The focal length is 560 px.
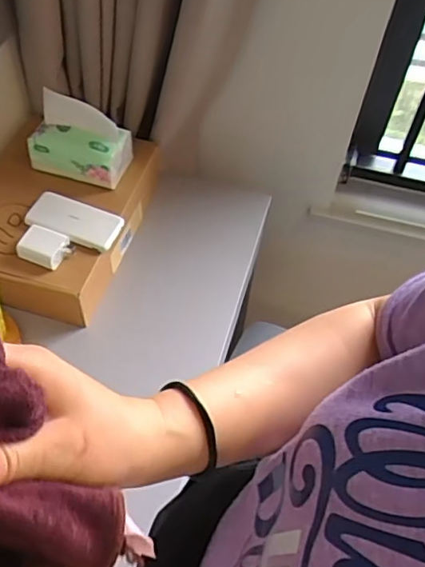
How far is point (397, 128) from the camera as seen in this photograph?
43.00 inches

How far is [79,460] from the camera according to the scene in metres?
0.258

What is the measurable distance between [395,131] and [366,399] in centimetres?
92.3

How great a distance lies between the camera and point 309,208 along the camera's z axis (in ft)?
3.990

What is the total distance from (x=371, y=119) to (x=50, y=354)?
3.148 ft

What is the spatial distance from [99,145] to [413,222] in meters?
0.693

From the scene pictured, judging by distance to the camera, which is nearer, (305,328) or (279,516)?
(279,516)

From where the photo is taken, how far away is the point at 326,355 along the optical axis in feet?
1.283

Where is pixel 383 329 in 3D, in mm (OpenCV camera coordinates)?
(117, 32, 394)

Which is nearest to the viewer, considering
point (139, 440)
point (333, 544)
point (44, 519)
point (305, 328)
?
point (44, 519)

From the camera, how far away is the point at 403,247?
1.248 metres

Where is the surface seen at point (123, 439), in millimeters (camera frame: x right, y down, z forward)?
(-45, 78, 281)

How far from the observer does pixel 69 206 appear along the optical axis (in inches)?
35.21

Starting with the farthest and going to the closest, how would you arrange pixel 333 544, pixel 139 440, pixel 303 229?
1. pixel 303 229
2. pixel 139 440
3. pixel 333 544

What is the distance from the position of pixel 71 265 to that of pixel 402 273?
0.786 metres

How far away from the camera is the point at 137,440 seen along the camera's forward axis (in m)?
0.288

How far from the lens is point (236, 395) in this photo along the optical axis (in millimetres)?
351

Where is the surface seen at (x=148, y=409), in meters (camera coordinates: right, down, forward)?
(-0.036, 0.071, 0.317)

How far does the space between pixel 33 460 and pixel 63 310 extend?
0.626 metres

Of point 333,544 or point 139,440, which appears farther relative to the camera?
point 139,440

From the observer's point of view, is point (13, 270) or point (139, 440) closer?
point (139, 440)

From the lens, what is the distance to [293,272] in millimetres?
1305
